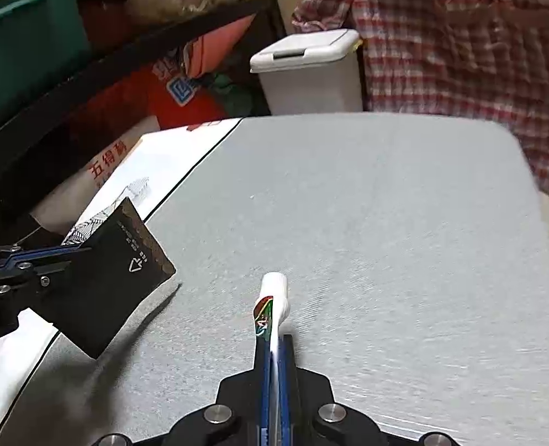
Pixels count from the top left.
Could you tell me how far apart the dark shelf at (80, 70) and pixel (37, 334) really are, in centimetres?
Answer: around 31.2 centimeters
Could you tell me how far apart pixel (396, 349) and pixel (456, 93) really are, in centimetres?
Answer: around 77.2 centimeters
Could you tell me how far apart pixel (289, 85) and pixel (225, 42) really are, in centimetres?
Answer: around 17.6 centimeters
